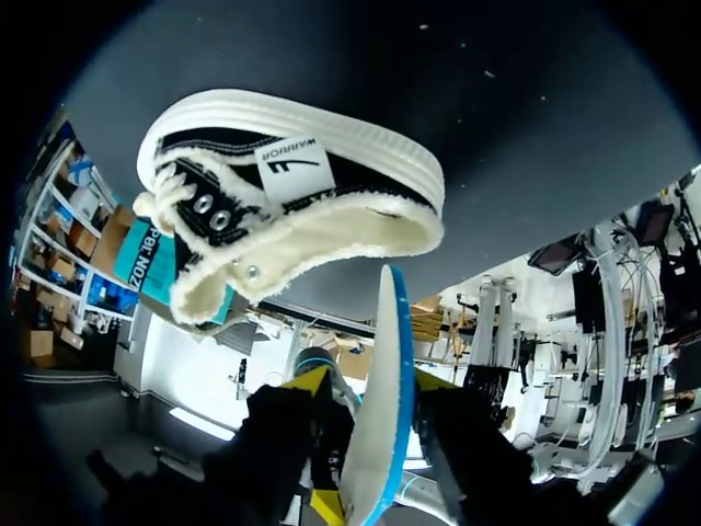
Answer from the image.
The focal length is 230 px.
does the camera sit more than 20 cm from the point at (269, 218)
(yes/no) No.
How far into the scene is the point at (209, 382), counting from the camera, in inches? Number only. 99.1
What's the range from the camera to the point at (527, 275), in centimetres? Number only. 164.7
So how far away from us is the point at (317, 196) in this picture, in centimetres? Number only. 10.4
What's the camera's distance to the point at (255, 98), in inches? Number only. 3.8
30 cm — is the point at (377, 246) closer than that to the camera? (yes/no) Yes.
